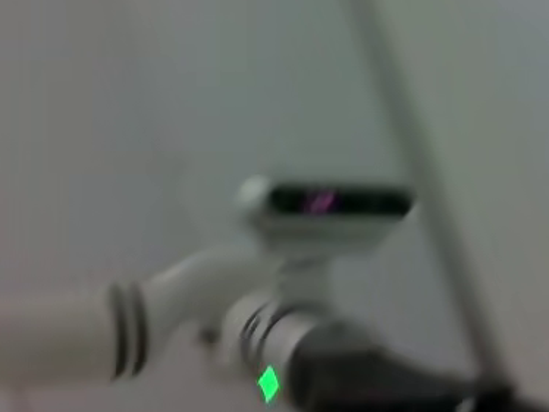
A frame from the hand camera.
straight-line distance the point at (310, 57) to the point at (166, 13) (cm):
25
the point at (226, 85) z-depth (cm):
138
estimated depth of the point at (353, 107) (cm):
134
